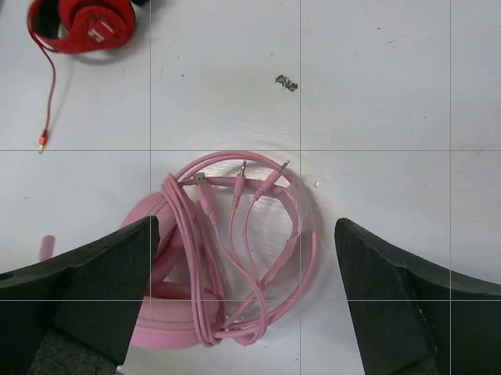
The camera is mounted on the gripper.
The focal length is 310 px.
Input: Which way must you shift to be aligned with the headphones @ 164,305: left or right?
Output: left
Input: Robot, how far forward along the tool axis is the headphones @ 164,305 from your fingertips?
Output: approx. 1.0 centimeters
